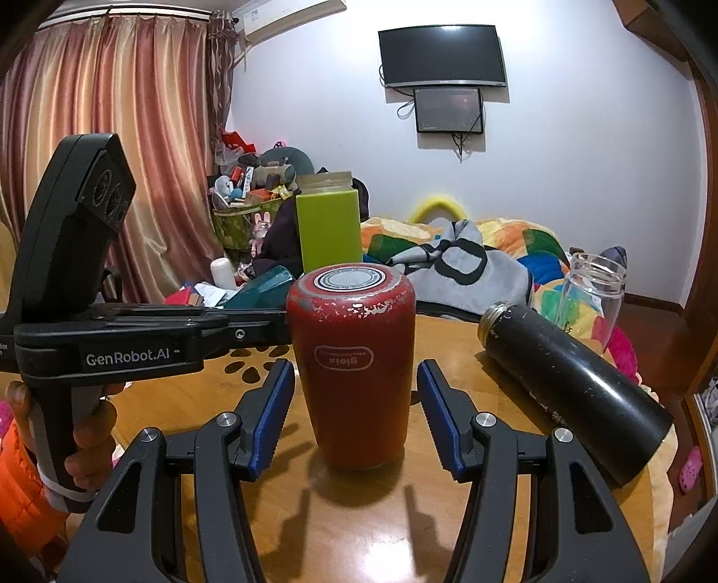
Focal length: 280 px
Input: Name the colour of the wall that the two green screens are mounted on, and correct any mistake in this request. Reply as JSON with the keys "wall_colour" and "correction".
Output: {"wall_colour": "white", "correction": "The two screens are black or dark, not green."}
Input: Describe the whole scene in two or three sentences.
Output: A worn red container stands on a wooden table between the jaws of a gripper, with a second gripper labelled GenRobot.AI reaching in from the left. A black cylindrical bottle and a clear jar are to the right. Behind the table are colourful bedding, a pile of toys, striped curtains and two screens mounted on a white wall.
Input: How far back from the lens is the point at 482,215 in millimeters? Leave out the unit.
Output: 1535
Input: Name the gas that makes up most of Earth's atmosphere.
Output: Nitrogen makes up most of Earth's atmosphere.
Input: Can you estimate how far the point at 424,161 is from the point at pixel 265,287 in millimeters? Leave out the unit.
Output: 1570
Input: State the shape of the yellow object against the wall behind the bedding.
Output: It is curved like an arch.
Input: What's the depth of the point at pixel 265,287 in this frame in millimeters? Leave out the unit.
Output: 313
